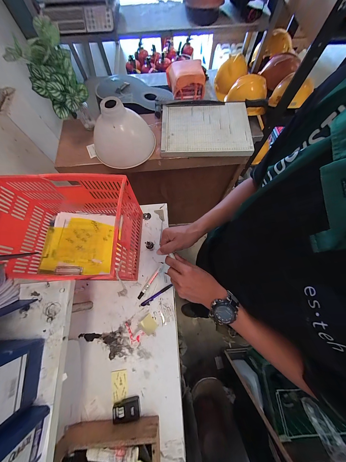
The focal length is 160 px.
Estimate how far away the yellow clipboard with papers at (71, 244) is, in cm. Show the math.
Edges: (43, 245), (112, 245)
Real size across the view ≈ 26.5 cm
Apparent size = 112 - 43 = 69 px
Depth = focal length × real size / apparent size = 160 × 26.5 / 69 = 61.4 cm
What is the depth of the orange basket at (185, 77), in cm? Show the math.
Edges: (185, 59), (185, 99)
Real size across the view ≈ 26.0 cm
Apparent size = 99 - 59 = 40 px
Depth = focal length × real size / apparent size = 160 × 26.0 / 40 = 104.0 cm
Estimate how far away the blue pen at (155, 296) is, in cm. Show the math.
Edges: (140, 306), (172, 284)
Real size across the view ≈ 13.8 cm
Apparent size = √((172 - 140)² + (306 - 284)²) = 39 px
Depth = focal length × real size / apparent size = 160 × 13.8 / 39 = 56.6 cm
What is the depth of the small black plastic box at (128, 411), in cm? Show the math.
Edges: (126, 397), (126, 423)
Real size across the view ≈ 7.4 cm
Apparent size = 423 - 397 = 26 px
Depth = focal length × real size / apparent size = 160 × 7.4 / 26 = 45.5 cm
